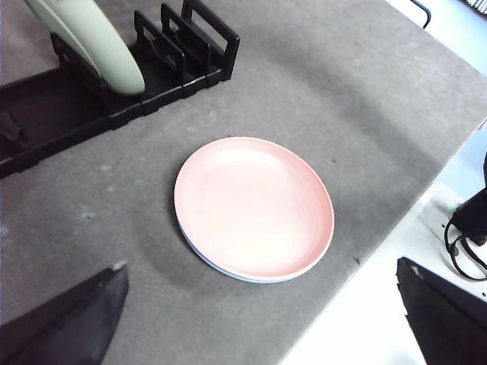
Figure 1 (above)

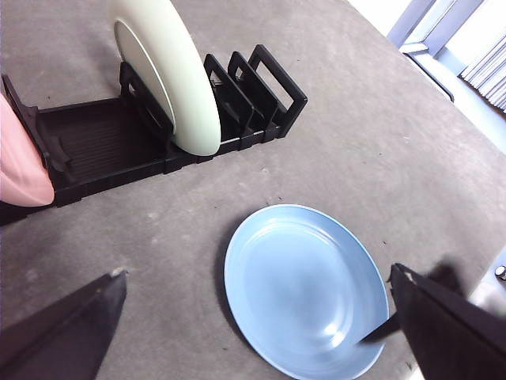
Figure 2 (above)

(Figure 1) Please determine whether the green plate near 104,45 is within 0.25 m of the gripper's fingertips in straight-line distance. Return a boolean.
False
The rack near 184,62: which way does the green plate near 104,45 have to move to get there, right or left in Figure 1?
Right
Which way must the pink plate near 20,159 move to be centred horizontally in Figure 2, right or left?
Right
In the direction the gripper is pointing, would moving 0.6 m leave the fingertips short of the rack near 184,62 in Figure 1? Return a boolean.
False
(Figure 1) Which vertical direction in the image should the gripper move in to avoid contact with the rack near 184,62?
Down
